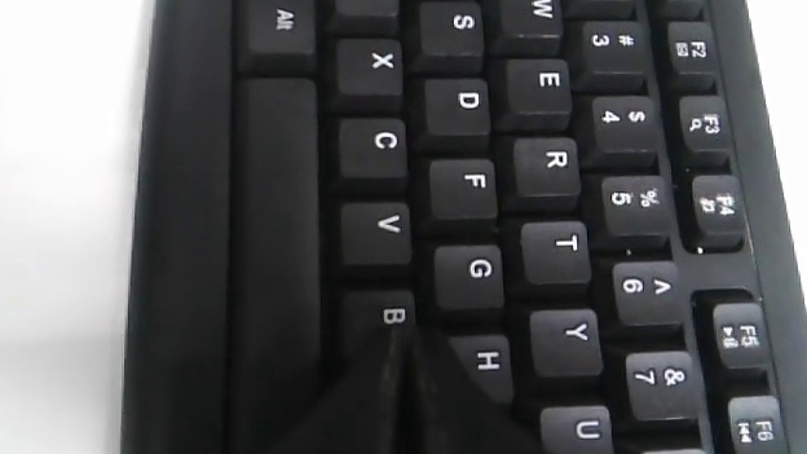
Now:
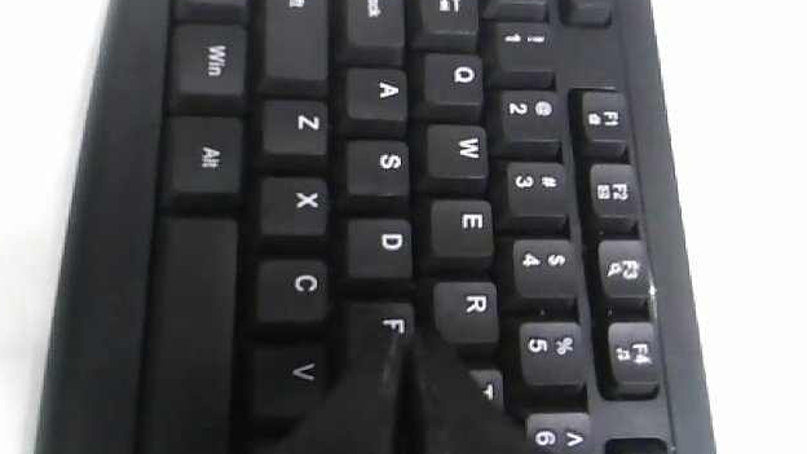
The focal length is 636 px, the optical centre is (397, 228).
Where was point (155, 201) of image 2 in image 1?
[232, 63]
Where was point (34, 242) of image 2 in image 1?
[112, 113]
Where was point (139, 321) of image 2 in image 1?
[224, 178]
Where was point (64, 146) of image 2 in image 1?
[134, 20]
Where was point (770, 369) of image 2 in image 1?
out of view
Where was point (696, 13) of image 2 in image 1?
out of view
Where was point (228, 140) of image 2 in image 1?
[301, 1]
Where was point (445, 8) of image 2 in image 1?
out of view
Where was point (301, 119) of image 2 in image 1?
out of view
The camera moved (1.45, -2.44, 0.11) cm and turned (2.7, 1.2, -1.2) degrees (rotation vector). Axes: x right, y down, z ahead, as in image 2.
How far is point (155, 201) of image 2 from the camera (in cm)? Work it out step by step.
Same point in image 1: (232, 63)
Lens distortion: small
Without the rotation = (232, 63) rotated by (-2.7, -1.2, 1.2) degrees = (223, 90)
Disparity in y = 90 - 201 = -111 px
Pixels from centre = 90 - 228 = -138 px
Depth = (focal length * move down - pixels from centre * move ahead) / disparity = (636 * (-2.44) - (-138) * 0.11) / (-111) = (-1551.84 - (-15.18)) / (-111) = -1536.66 / (-111) = 13.8 cm
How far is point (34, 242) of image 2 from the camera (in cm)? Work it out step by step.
Same point in image 1: (112, 113)
Lens distortion: small
Without the rotation = (112, 113) rotated by (-2.7, -1.2, 1.2) degrees = (100, 137)
Disparity in y = 137 - 242 = -105 px
Pixels from centre = 137 - 228 = -91 px
Depth = (focal length * move down - pixels from centre * move ahead) / disparity = (636 * (-2.44) - (-91) * 0.11) / (-105) = (-1551.84 - (-10.01)) / (-105) = -1541.83 / (-105) = 14.7 cm
